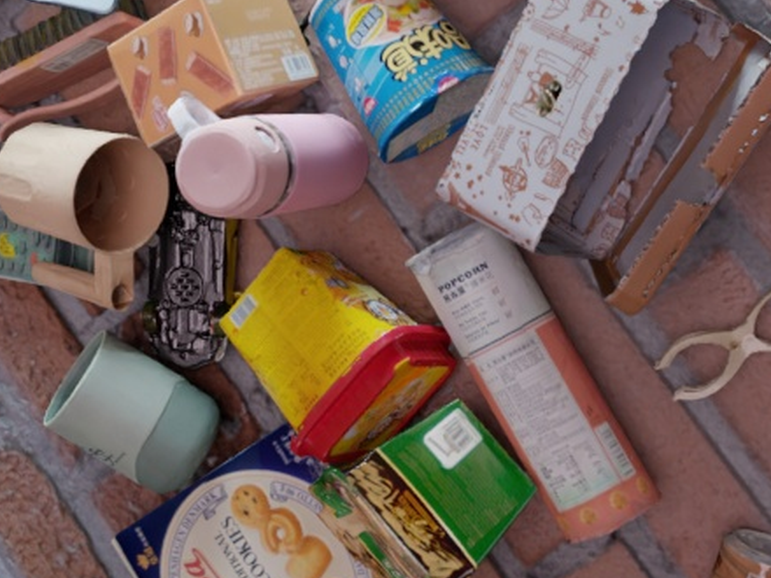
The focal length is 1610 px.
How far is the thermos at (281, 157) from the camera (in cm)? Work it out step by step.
Edges: (177, 154), (366, 178)
Actual size across the view ≈ 12.4 cm
Size in pixels = √((366 - 177)² + (178 - 154)²) = 191 px
Distance = focal length · actual size / size in pixels = 1610 · 12.4 / 191 = 104.5 cm
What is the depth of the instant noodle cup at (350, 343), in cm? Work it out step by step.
Edges: (245, 289), (409, 423)
Actual size across the view ≈ 14.4 cm
Size in pixels = √((409 - 245)² + (423 - 289)²) = 212 px
Distance = focal length · actual size / size in pixels = 1610 · 14.4 / 212 = 109.4 cm
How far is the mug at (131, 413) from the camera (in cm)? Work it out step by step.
Edges: (68, 371), (205, 459)
Actual size across the view ≈ 11.8 cm
Size in pixels = √((205 - 68)² + (459 - 371)²) = 163 px
Distance = focal length · actual size / size in pixels = 1610 · 11.8 / 163 = 116.6 cm
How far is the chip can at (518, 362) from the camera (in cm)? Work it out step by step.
Edges: (449, 234), (619, 528)
Actual size across the view ≈ 22.3 cm
Size in pixels = √((619 - 449)² + (528 - 234)²) = 340 px
Distance = focal length · actual size / size in pixels = 1610 · 22.3 / 340 = 105.6 cm
